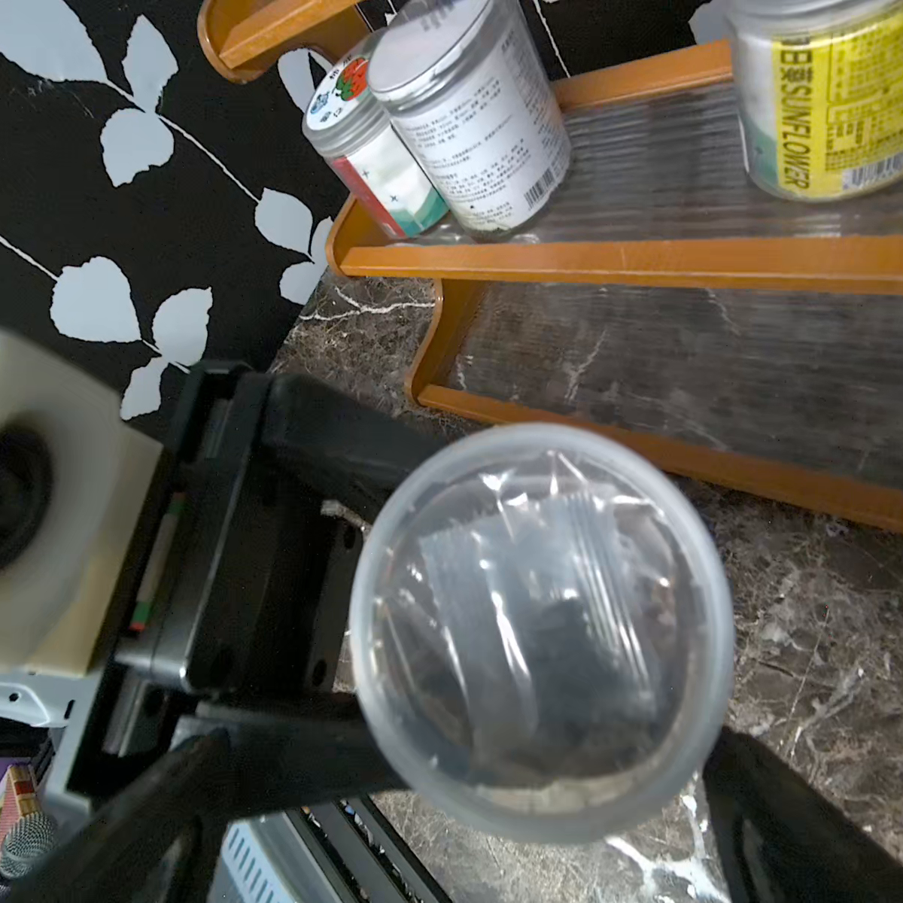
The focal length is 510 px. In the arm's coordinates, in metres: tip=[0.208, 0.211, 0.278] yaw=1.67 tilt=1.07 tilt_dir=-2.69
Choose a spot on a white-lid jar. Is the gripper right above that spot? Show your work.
White-lid jar: at (456, 70)
Where the gripper would land: (465, 752)
Offset right in the image ≈ -0.016 m
Offset up in the image ≈ 0.271 m
Image right, in the arm's axes = (cos(yaw), sin(yaw)) = (cos(1.67), sin(1.67)) = (-0.099, 0.995)
Image up, in the arm's axes = (-sin(yaw), cos(yaw)) = (-0.995, -0.099)
Move = offset right × image right + offset up × image up = -0.016 × (-0.099, 0.995) + 0.271 × (-0.995, -0.099) = (-0.268, -0.043) m
Goal = tip + move = (0.208, 0.211) + (-0.268, -0.043) = (-0.060, 0.168) m
Length of the move = √((-0.268)² + (-0.043)²) = 0.271 m
Lined up (within 0.02 m)? 0.271 ≥ 0.02, so no
